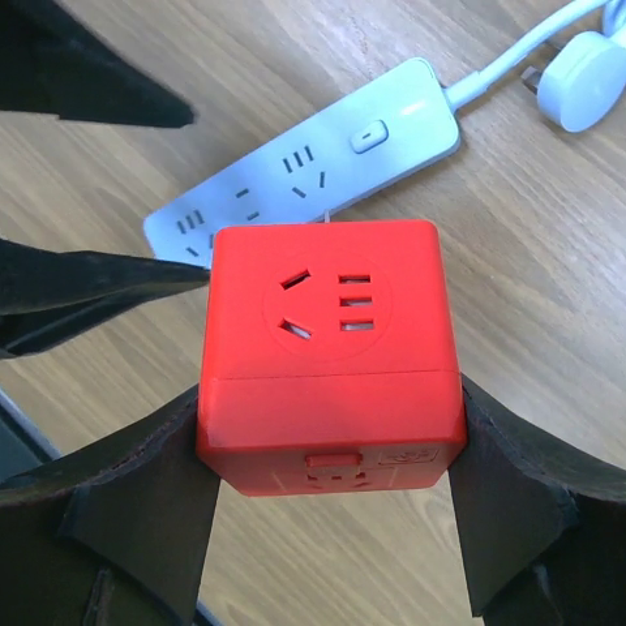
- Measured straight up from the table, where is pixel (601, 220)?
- 0.0in
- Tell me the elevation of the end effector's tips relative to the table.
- 5.3in
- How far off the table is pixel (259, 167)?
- 1.1in
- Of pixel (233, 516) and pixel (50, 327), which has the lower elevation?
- Pixel (233, 516)
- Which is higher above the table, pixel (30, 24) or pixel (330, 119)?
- Pixel (30, 24)
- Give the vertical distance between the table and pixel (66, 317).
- 4.7in
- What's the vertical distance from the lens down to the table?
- 10.6in
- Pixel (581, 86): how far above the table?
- 1.2in
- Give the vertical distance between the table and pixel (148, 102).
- 3.1in
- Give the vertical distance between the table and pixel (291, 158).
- 1.1in
